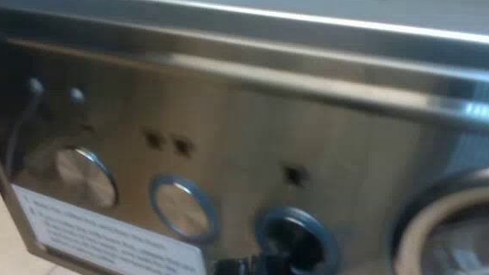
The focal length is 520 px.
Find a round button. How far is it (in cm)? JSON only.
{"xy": [80, 170], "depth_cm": 13.9}
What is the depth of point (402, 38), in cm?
8.1
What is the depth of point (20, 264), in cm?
49.7
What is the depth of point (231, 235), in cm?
12.4
